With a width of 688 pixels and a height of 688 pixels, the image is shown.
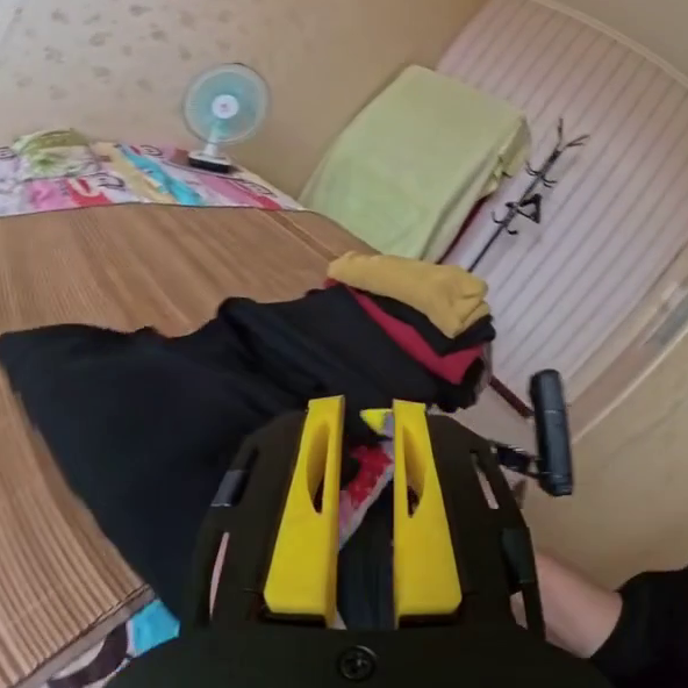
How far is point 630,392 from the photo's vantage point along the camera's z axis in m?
1.149

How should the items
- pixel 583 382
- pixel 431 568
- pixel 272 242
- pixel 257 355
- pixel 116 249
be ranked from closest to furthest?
pixel 431 568
pixel 257 355
pixel 116 249
pixel 272 242
pixel 583 382

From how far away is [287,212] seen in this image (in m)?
1.153

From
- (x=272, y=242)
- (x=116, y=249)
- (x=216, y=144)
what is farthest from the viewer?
(x=216, y=144)

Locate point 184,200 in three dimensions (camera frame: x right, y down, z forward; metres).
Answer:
(-0.469, -0.436, 0.874)

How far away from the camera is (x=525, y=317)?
2.095m

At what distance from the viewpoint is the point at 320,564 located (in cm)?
6.0

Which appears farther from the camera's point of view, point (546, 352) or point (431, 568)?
point (546, 352)

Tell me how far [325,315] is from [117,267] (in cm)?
38.6

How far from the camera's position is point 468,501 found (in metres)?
0.073

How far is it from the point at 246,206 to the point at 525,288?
6.095 ft

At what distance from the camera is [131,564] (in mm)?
189

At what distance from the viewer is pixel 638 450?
2.830ft

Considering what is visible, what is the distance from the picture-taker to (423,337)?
60.7 centimetres

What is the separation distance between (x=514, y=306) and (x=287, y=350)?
2.136 m

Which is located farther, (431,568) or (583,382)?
(583,382)

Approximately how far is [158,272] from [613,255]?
2403 millimetres

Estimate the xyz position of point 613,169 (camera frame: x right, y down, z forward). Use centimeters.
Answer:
(167.8, -124.8, 153.7)

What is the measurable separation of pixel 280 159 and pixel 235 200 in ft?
3.461

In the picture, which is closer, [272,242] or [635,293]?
[272,242]

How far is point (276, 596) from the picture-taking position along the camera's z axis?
53mm

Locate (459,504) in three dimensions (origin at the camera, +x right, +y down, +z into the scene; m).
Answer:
(0.029, 0.040, 0.072)

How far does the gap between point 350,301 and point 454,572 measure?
0.572 metres
